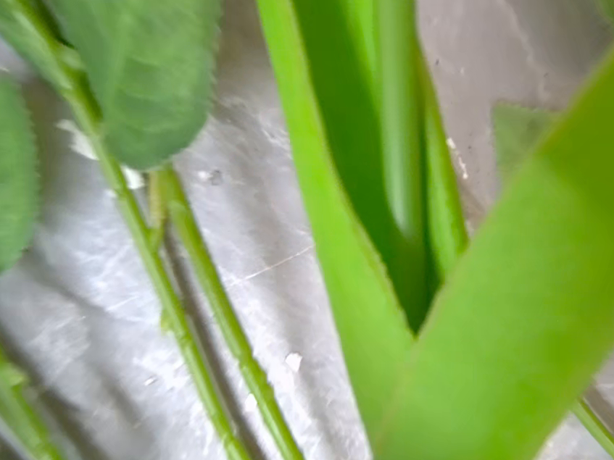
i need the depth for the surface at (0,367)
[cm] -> ~14.1 centimeters
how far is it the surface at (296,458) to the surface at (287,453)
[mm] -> ~3 millimeters
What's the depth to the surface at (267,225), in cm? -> ~14.5 centimeters
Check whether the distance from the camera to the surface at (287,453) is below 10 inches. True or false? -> true
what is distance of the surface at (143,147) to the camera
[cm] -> ~11.3 centimeters
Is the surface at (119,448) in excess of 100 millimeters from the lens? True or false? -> true
